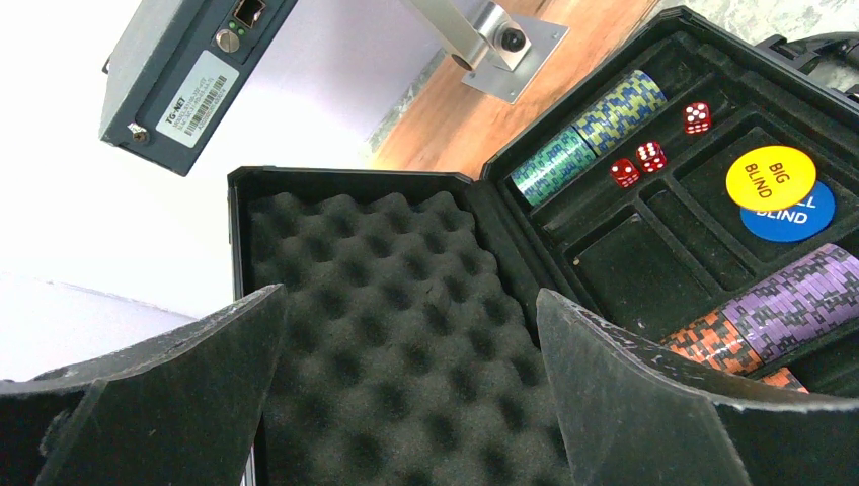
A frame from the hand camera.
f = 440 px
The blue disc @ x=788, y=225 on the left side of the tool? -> Nope.
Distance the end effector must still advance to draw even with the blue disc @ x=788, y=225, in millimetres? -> Approximately 111 millimetres.
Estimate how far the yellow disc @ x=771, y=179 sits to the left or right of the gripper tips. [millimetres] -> My estimate is 239 millimetres to the right.
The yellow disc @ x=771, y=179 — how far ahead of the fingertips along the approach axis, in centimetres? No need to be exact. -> Roughly 14 centimetres.
